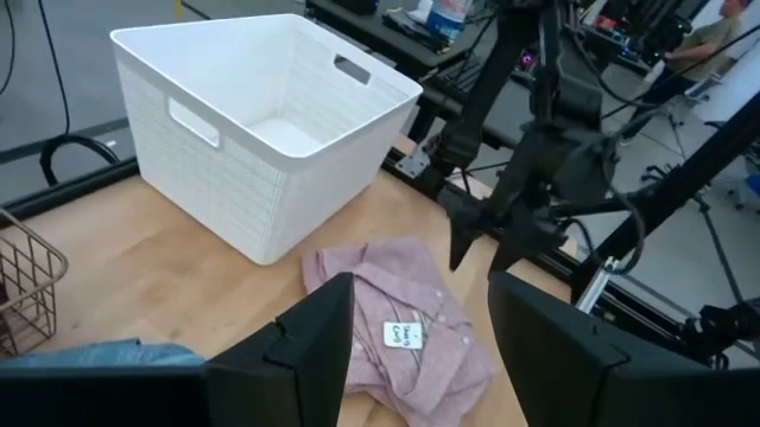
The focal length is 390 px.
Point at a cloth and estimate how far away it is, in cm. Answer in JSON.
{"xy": [429, 381], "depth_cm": 45.7}
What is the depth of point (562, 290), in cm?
76.9
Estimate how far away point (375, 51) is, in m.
1.093
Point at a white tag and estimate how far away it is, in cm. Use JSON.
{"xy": [401, 333], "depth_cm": 50.1}
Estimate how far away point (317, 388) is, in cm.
7.1
